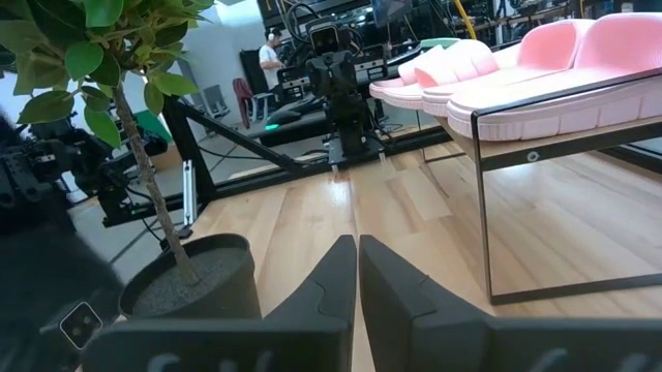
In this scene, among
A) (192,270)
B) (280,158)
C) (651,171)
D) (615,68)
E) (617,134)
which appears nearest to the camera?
(617,134)

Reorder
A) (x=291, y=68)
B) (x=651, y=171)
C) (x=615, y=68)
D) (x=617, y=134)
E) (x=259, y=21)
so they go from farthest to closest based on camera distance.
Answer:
(x=259, y=21) → (x=291, y=68) → (x=651, y=171) → (x=615, y=68) → (x=617, y=134)

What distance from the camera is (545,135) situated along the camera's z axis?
22.8cm

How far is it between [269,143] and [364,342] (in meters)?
0.92

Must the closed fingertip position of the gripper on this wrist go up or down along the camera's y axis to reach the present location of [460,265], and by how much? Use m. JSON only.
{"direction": "down", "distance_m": 0.065}

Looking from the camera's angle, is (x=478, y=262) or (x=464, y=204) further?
(x=464, y=204)

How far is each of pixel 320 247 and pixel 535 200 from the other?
0.961 feet

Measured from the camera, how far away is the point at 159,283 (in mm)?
320

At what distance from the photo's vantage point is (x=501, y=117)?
22.4 cm

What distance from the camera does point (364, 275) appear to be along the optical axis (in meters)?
0.09

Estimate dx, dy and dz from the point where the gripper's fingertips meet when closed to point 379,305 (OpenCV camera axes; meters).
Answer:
(0.002, 0.009, -0.030)

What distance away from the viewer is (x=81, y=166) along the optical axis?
2.369 ft

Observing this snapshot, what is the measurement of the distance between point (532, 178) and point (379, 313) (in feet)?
1.66

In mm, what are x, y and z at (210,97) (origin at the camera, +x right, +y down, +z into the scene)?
(-2035, -1561, 5775)

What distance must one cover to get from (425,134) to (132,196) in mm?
700

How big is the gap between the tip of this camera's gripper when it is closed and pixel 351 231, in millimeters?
386

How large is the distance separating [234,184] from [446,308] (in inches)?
31.36

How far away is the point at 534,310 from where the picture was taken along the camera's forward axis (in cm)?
28.6

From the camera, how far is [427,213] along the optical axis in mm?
480

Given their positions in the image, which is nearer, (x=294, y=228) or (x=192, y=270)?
(x=192, y=270)

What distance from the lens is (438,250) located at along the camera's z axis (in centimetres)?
39.6

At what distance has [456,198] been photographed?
0.49 m

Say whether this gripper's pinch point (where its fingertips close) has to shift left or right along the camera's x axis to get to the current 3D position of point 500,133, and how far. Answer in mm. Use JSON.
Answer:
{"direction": "right", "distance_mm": 107}

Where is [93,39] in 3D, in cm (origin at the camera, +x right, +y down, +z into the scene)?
(-13.8, -8.7, 19.5)

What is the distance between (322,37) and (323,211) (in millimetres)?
296

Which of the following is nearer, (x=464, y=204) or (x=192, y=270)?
(x=192, y=270)

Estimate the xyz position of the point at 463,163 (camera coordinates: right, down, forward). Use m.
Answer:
(0.245, -0.043, 0.603)
